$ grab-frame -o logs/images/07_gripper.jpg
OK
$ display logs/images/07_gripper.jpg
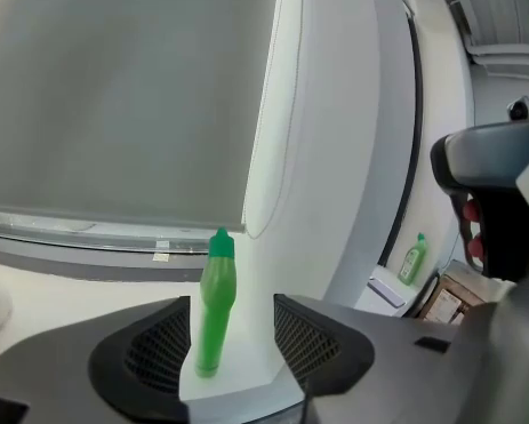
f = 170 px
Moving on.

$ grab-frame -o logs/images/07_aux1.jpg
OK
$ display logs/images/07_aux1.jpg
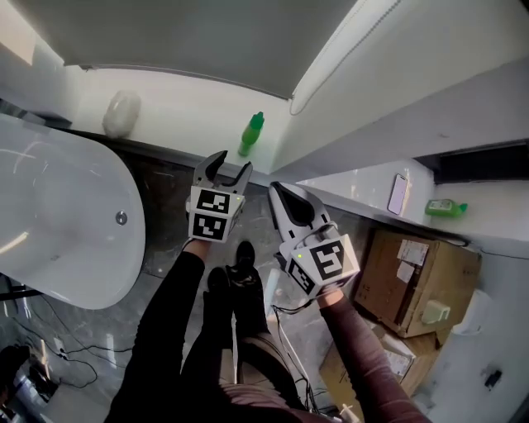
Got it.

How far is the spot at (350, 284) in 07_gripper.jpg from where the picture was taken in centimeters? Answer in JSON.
{"estimate_cm": 19.5}

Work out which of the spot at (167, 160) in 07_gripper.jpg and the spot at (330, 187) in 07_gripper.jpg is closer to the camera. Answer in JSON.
{"estimate": "spot at (330, 187) in 07_gripper.jpg"}

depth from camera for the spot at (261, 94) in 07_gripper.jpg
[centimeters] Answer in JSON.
{"estimate_cm": 26.9}

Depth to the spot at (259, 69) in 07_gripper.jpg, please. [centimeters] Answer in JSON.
{"estimate_cm": 25.3}

